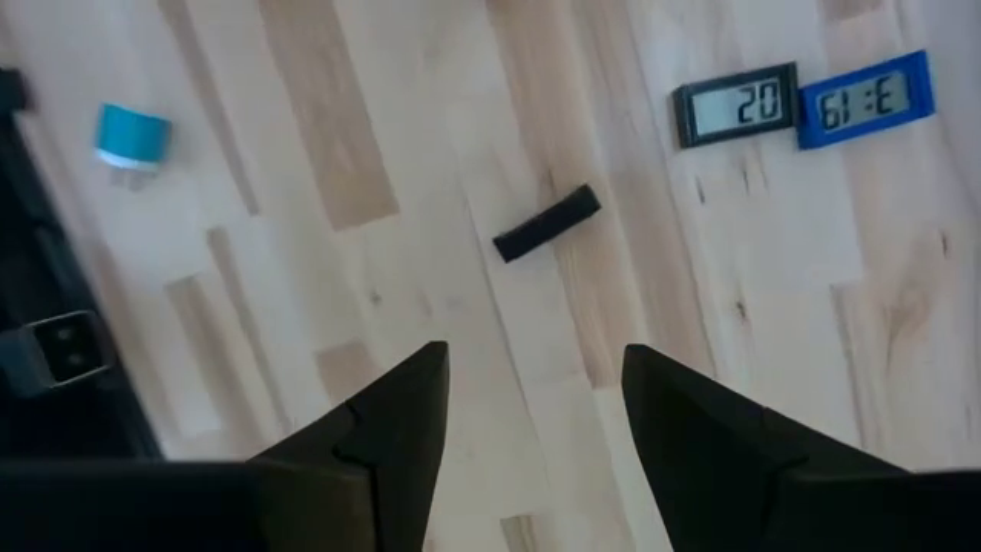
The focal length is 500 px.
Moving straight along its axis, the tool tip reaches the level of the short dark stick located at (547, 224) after 175 mm.
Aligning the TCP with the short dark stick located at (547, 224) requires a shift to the right.
